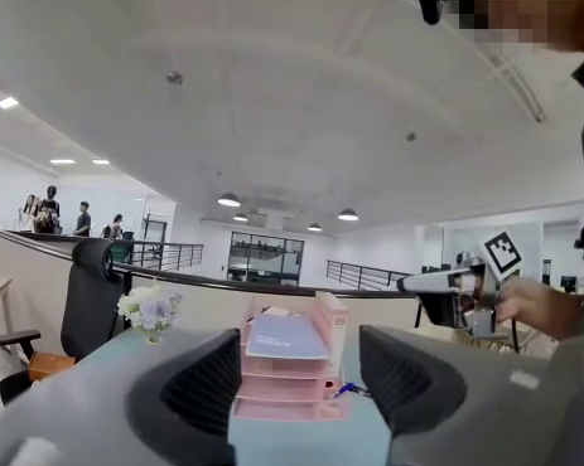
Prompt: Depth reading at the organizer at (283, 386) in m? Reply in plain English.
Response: 0.43 metres, roughly.

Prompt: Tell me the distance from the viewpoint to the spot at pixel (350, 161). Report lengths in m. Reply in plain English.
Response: Estimated at 3.94 metres.

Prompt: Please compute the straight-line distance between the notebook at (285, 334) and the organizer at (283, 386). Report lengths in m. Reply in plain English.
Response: About 0.15 metres, straight-line.

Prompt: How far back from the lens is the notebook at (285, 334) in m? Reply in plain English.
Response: The depth is 0.46 metres.

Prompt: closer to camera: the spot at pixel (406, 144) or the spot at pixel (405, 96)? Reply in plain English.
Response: The spot at pixel (405, 96) sits closer.

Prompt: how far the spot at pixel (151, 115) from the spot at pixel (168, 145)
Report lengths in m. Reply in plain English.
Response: Estimated: 0.74 metres.

